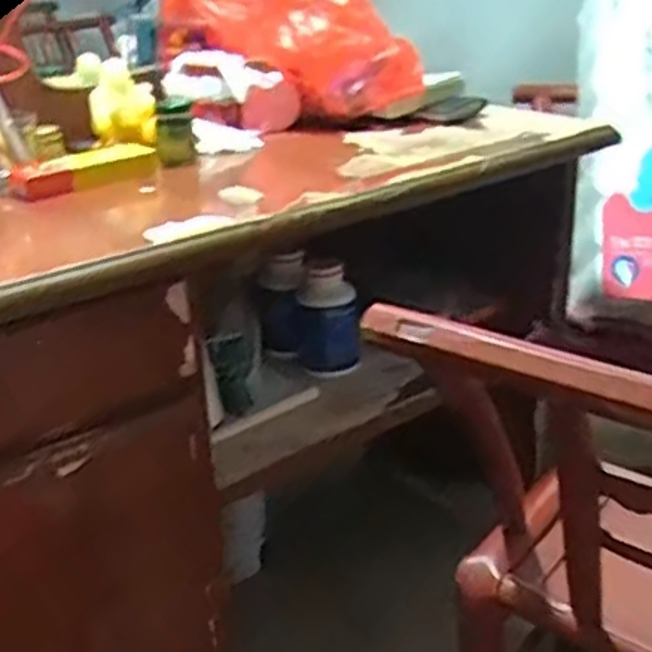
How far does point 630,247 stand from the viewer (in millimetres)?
1204

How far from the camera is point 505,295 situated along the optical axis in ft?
3.613

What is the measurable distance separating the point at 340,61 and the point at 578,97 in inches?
19.19

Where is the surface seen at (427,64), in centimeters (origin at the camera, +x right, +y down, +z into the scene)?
(20.5, -52.4, 168.7)

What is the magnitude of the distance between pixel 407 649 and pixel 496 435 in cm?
61.1

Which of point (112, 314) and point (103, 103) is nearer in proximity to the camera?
point (112, 314)

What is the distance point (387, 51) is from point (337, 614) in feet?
2.701

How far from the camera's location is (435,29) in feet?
5.298

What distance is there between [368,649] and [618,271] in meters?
0.675

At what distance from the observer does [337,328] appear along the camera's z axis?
0.996 meters

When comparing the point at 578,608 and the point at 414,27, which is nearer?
the point at 578,608

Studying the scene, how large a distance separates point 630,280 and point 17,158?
0.833 m

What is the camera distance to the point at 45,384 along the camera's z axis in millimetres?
662

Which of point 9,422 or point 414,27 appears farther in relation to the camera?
point 414,27

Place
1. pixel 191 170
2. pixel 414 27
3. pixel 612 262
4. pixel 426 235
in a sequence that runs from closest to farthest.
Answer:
pixel 191 170, pixel 426 235, pixel 612 262, pixel 414 27

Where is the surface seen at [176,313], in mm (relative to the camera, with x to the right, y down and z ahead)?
(-125, -11, 704)

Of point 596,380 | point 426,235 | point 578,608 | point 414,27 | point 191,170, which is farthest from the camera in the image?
point 414,27

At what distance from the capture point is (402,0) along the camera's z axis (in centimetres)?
165.1

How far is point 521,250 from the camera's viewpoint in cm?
104.9

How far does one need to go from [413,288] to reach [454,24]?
0.675 m

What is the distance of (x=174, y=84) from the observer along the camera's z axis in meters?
0.982

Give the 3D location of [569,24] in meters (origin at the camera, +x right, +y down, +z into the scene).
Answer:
(0.368, -0.456, 1.272)

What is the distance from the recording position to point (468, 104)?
1001 mm
